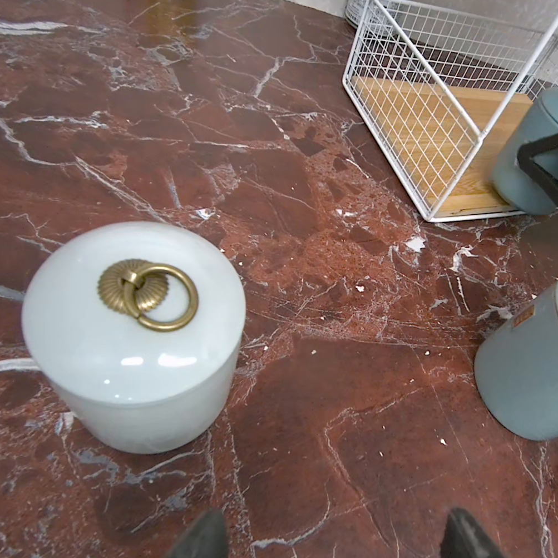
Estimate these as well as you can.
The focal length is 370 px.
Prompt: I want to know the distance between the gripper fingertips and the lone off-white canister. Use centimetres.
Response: Roughly 8.4 cm.

